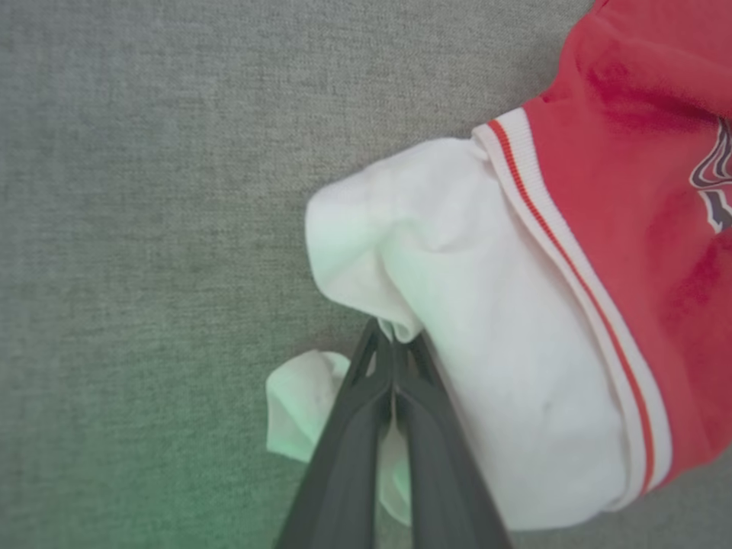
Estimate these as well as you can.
What's the camera's distance to point (419, 113)? Roughly is fine. Tell me briefly. Around 115mm.
what is distance between point (201, 126) and point (280, 112)
Roughly is fine. Tell me briefly. About 22mm, straight-line.
Measure point (419, 113) to point (32, 329), straight line. Roughly is fine. Tell me briefly. Best guess: 117mm.
Report the depth value at point (138, 89). Roughly is fine. Answer in a sentence. Its depth is about 103mm.
Between point (138, 89) and point (150, 74), what's the distance? Roughly is fine. Tell me briefly. approx 6mm
Need depth of point (201, 126) from the camera. Roughly is fine. Tell me briefly. Somewhere near 104mm.
